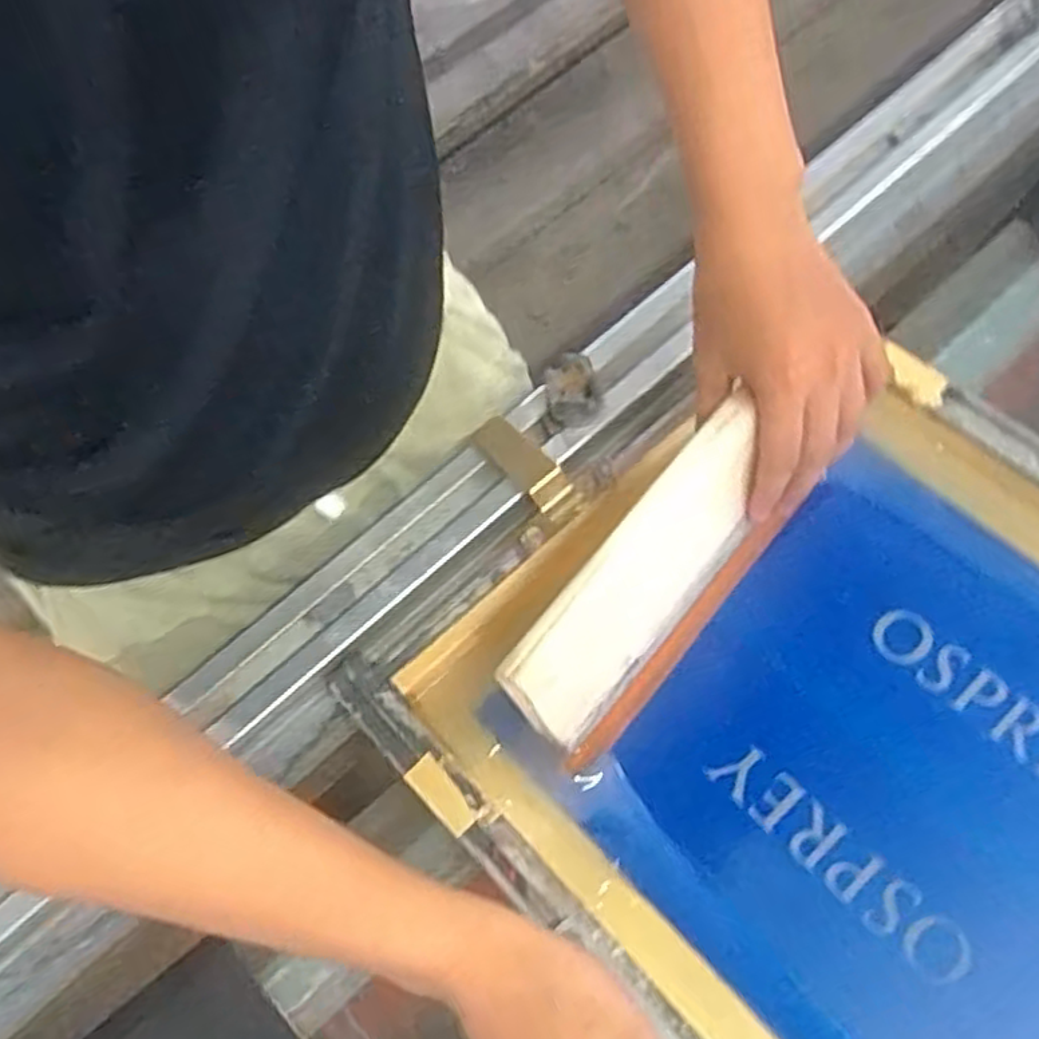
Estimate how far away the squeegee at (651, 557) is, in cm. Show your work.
Opposite edges: (756, 420), (519, 712)
True size ≈ 20.0 cm
Apparent size = √((756 - 519)² + (712 - 420)²) = 376 px
Focal length ≈ 850 px
Depth = focal length × true size / apparent size = 850 × 20.0 / 376 = 45.2 cm
